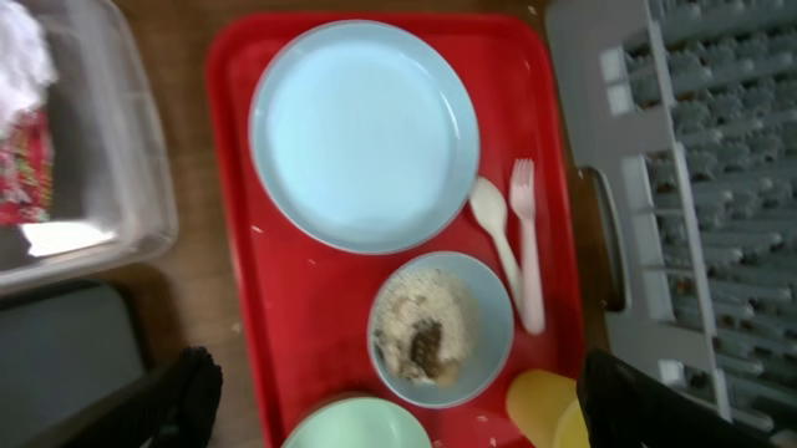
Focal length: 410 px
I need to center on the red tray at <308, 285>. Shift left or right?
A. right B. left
B
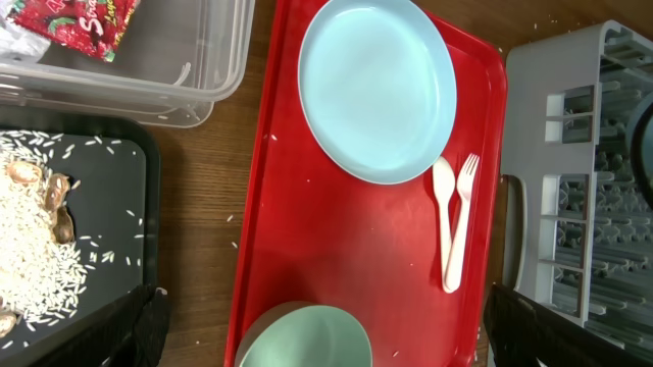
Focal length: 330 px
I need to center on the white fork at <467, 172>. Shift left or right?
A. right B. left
A
